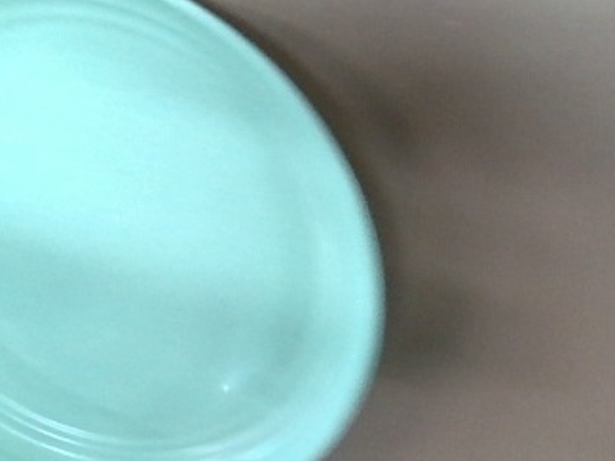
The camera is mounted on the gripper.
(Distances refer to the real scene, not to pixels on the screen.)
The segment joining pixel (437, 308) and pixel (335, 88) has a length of 80 mm.
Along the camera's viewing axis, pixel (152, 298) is 255 mm out.
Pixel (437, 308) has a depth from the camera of 245 mm.
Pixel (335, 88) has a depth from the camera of 223 mm.
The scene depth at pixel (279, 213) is 233 mm.
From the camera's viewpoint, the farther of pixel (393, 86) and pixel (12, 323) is pixel (12, 323).
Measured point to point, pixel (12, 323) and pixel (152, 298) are 56 mm apart.
